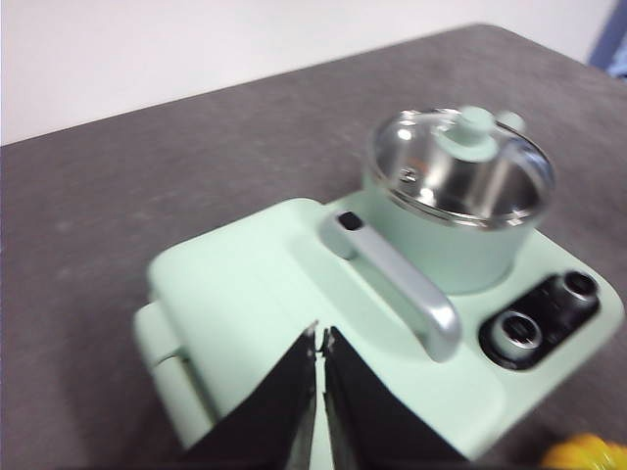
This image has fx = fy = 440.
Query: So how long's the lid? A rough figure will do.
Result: 156 mm end to end.
